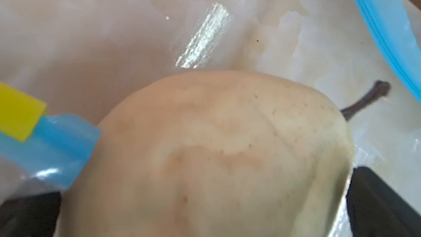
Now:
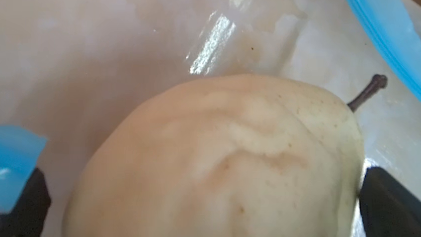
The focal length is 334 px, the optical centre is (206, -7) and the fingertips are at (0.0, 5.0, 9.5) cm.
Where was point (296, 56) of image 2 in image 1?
[298, 50]
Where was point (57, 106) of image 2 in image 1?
[73, 83]
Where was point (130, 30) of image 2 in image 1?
[145, 16]
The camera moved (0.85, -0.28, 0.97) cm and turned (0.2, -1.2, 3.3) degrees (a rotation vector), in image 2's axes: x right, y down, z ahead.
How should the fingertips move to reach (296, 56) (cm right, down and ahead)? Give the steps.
Same point in image 1: (298, 50)
Lens distortion: small
With the camera's turn undone = (298, 50) rotated by (-0.2, 1.2, -3.3) degrees = (309, 46)
Parallax in x = 309 - 296 = 13 px
Pixels from centre = 309 - 206 = 103 px
Depth = (focal length * move right - pixels from centre * move ahead) / parallax = (334 * 0.85 - 103 * 0.97) / 13 = (283.9 - 99.91) / 13 = 183.99 / 13 = 14.2 cm
Right of the camera ~ 3.8 cm
Down from the camera ~ 2.5 cm
From the fingertips = (right, down, depth) - fingertips = (3.8, 2.5, 14.2) - (0.0, 5.0, 9.5) = (3.8, -2.5, 4.7) cm
If I closed now, would that point be between the fingertips? no
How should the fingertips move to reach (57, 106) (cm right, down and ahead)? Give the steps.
Same point in image 1: (73, 83)
Lens distortion: small
With the camera's turn undone = (73, 83) rotated by (-0.2, 1.2, -3.3) degrees = (86, 91)
Parallax in x = 86 - 57 = 29 px
Pixels from centre = 86 - 206 = -120 px
Depth = (focal length * move right - pixels from centre * move ahead) / parallax = (334 * 0.85 - (-120) * 0.97) / 29 = (283.9 - (-116.4)) / 29 = 400.3 / 29 = 13.8 cm
Right of the camera ~ -6.2 cm
Down from the camera ~ 4.4 cm
From the fingertips = (right, down, depth) - fingertips = (-6.2, 4.4, 13.8) - (0.0, 5.0, 9.5) = (-6.2, -0.6, 4.3) cm
If I closed now, would that point be between the fingertips? no
